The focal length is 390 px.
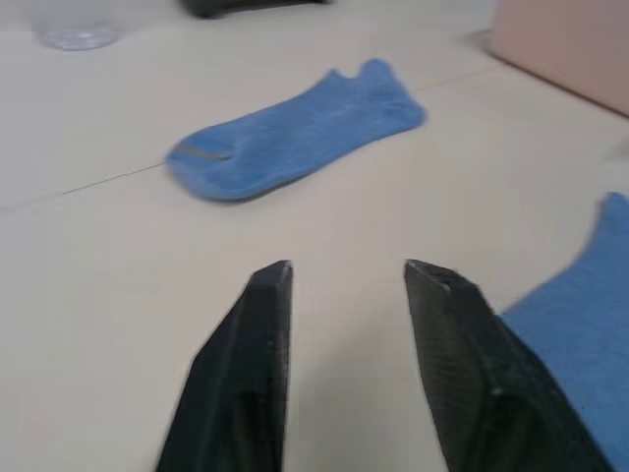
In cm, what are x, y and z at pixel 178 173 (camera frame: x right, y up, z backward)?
(-8.2, 3.6, -22.6)

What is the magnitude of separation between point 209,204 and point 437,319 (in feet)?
0.563

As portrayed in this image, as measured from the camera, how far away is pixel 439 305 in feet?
0.244

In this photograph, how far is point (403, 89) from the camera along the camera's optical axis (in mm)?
325

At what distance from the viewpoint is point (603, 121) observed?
344 mm

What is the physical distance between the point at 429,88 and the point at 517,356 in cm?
35.3

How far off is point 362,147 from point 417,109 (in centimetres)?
6.9

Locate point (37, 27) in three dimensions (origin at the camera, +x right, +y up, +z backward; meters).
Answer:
(-0.253, 0.188, -0.341)

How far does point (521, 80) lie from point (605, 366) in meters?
0.334

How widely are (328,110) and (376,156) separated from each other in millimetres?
63

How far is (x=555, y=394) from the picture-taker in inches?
2.35

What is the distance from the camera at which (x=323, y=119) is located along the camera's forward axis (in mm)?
295

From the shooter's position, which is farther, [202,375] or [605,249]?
[605,249]

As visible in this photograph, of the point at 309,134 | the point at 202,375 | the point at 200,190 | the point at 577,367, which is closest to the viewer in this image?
the point at 202,375

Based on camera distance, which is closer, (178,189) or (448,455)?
(448,455)

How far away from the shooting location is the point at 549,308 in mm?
183

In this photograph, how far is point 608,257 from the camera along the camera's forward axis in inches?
8.35

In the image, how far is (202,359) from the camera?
64 mm

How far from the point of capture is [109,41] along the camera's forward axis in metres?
0.386

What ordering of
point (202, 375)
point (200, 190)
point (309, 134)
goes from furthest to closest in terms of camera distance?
point (309, 134) > point (200, 190) > point (202, 375)

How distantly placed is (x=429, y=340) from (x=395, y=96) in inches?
10.80

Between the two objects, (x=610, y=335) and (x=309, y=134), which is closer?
(x=610, y=335)

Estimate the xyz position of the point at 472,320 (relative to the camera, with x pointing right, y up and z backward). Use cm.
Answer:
(2.7, -1.5, -6.7)
